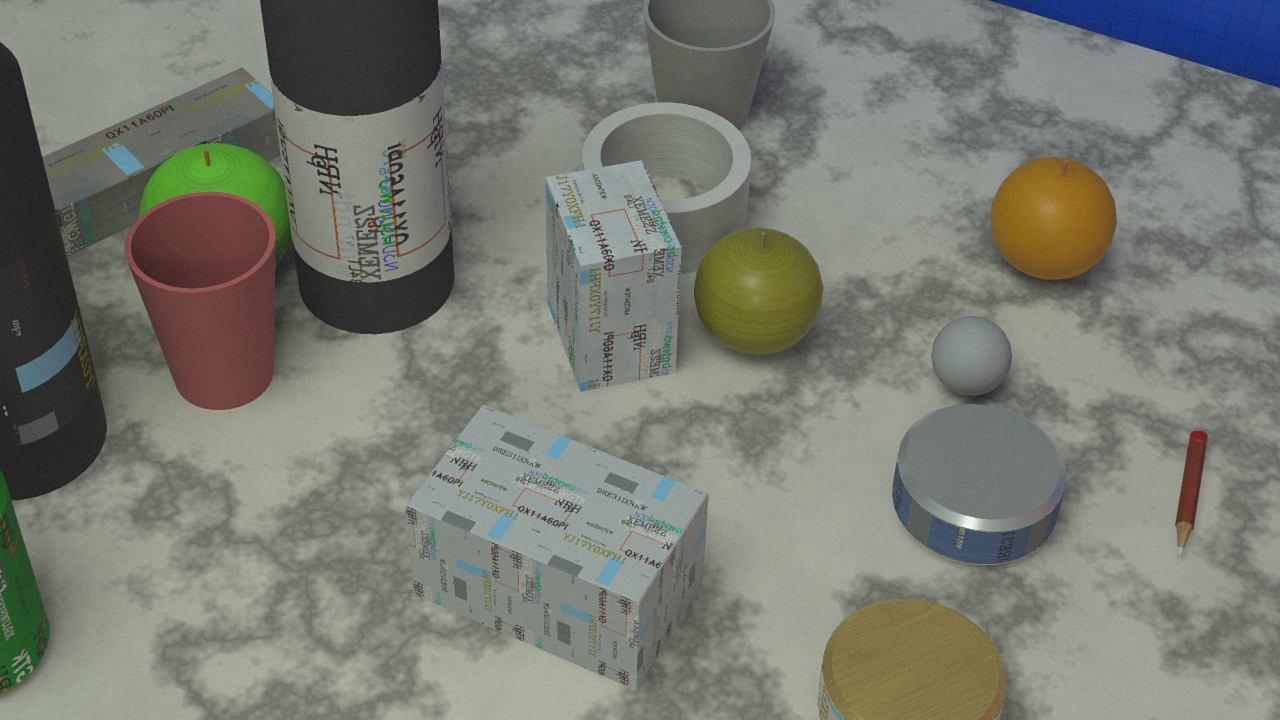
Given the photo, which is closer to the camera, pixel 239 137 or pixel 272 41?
pixel 272 41

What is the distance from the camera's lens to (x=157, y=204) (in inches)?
42.01

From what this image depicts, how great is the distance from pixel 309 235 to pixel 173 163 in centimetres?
9.1

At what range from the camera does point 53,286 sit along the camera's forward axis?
38.88 inches

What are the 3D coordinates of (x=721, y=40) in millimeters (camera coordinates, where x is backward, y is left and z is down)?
(-1277, -50, -197)

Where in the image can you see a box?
[557, 544]

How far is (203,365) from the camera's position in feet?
3.51

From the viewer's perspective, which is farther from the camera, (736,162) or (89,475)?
(736,162)

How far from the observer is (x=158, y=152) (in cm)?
119.1

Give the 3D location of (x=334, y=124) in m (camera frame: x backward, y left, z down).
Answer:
(-1.036, 0.153, -0.118)

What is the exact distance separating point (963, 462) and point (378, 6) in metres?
0.37

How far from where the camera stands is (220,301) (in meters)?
1.03

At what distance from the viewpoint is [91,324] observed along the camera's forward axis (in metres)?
1.14

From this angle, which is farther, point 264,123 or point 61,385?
point 264,123

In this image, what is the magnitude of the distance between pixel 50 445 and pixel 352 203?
0.642 feet

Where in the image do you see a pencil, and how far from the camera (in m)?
[1190,487], 1.066 m

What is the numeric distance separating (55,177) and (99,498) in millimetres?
217

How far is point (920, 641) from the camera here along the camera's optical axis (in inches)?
37.90

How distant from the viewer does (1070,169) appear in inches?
45.42
